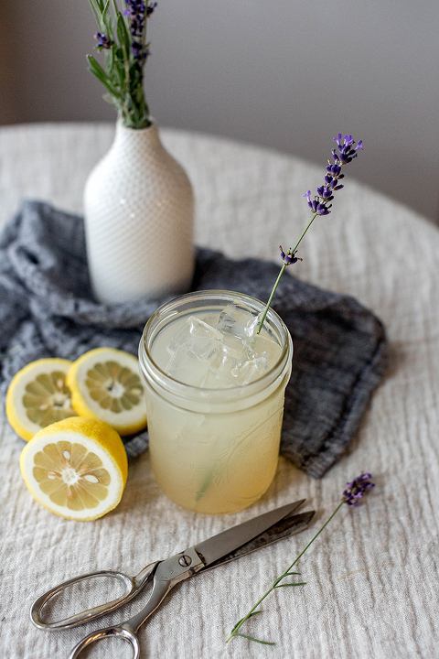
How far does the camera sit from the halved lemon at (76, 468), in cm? Approximately 54.3 centimetres.
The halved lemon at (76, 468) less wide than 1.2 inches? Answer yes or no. No.
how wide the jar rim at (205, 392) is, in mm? Approximately 86 millimetres.
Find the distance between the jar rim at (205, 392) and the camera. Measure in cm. Approximately 50.4 centimetres.
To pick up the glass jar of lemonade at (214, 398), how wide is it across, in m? Approximately 0.080 metres.
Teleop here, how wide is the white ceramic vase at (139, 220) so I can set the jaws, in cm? Approximately 7.3 centimetres.
